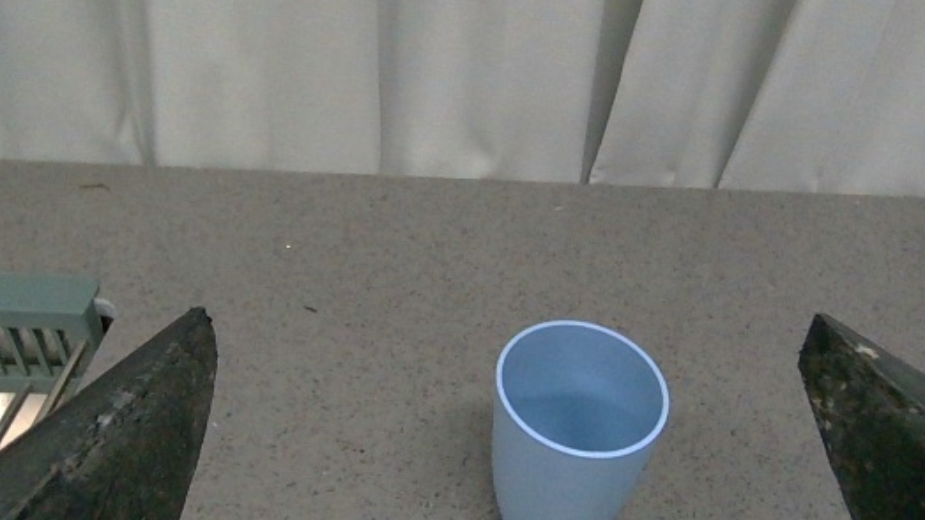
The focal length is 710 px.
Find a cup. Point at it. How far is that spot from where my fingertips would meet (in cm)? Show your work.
Where the fingertips would meet: at (501, 354), depth ~ 10.2 cm
Cup: at (579, 420), depth ~ 37.6 cm
Forward = object depth - fingertip depth = 37.6 - 10.2 = 27.4 cm
Right of the fingertips ~ 6.5 cm
Down from the fingertips ~ 9.3 cm
Distance = sqrt(forward**2 + right**2 + down**2) = sqrt(27.4**2 + 6.5**2 + 9.3**2) = 29.7 cm
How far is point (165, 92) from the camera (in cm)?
62.0
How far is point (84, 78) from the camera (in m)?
0.625
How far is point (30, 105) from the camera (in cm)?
63.1
